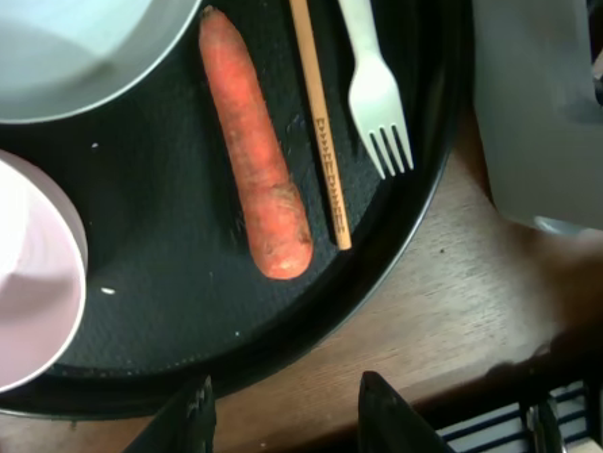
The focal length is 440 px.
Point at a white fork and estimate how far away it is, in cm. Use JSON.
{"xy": [377, 89], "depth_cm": 21.5}
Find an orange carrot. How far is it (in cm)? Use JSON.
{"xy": [256, 157], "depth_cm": 20.3}
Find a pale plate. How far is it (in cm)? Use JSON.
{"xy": [20, 50], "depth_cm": 19.5}
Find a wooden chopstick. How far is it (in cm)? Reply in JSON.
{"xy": [318, 118], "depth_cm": 21.8}
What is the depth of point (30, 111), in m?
0.19
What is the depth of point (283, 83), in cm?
21.6
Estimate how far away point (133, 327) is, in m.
0.25
